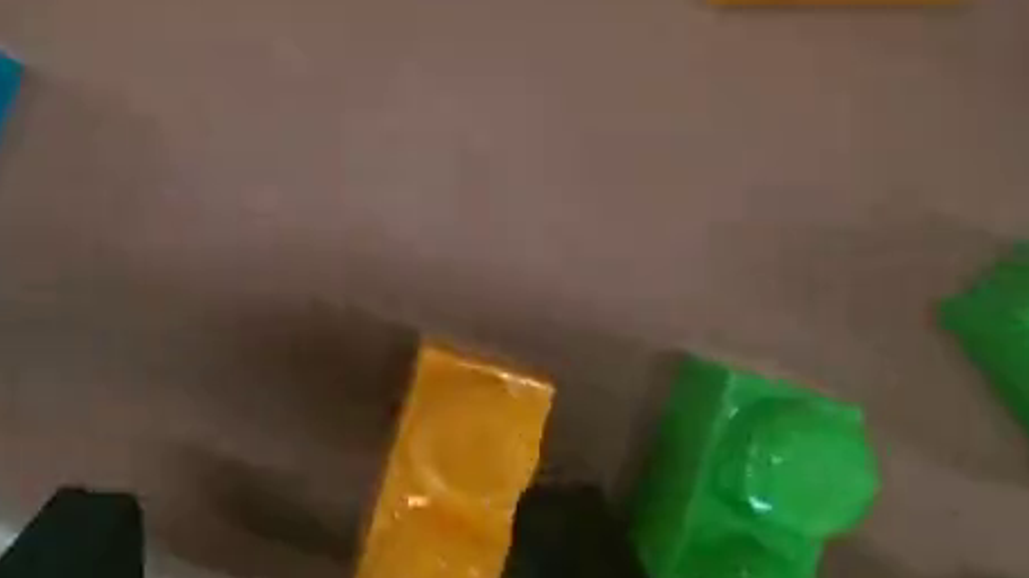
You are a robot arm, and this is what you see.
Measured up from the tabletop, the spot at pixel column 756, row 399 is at 3.7 cm.
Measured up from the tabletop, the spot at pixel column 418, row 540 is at 4.8 cm.
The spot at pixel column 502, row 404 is 5.0 cm above the tabletop.
